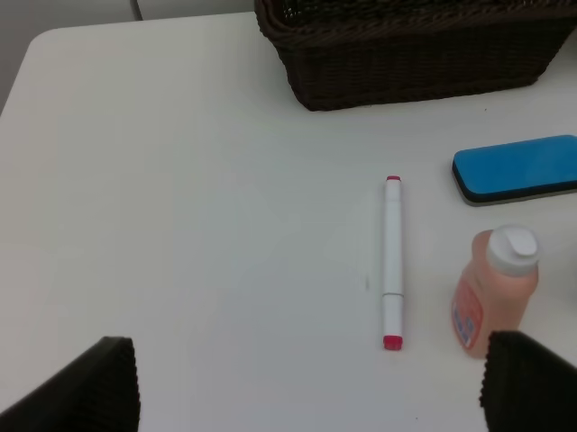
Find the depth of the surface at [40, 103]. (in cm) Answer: About 56.5 cm
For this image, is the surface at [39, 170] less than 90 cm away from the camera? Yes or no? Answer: Yes
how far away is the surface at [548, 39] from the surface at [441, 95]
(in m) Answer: About 0.100 m
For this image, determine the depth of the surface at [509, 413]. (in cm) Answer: About 10.9 cm
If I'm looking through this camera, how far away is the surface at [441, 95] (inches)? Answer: About 20.7 in
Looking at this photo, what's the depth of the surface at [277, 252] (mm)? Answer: About 433 mm
